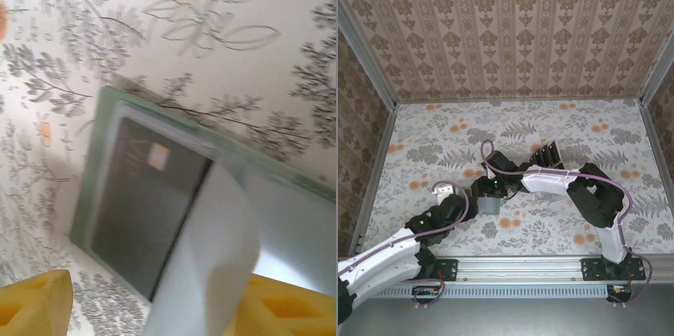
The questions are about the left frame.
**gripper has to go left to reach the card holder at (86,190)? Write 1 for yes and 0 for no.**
1

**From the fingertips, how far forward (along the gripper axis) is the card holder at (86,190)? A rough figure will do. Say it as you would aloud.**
eight centimetres

